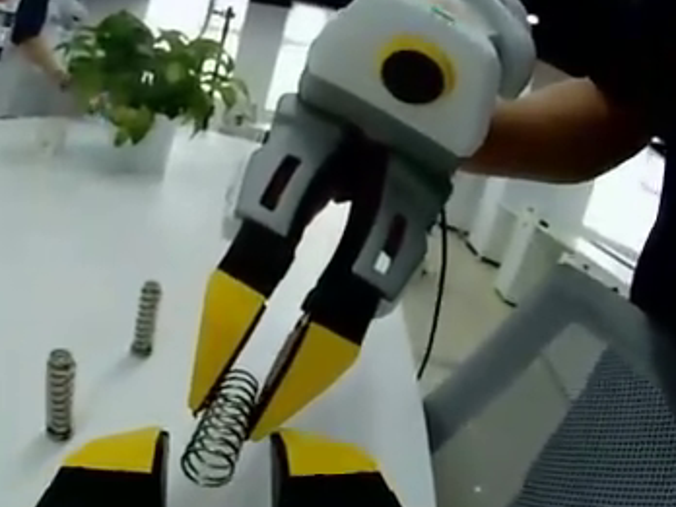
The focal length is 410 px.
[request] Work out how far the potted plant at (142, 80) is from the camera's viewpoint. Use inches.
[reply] 26.1 in
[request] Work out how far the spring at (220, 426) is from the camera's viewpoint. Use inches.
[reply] 4.7 in
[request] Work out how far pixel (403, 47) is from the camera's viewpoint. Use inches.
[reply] 5.0 in
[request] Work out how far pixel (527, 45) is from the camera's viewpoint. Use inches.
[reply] 5.3 in
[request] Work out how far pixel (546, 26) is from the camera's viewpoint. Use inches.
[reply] 147.1 in
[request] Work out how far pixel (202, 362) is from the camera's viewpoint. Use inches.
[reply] 4.9 in
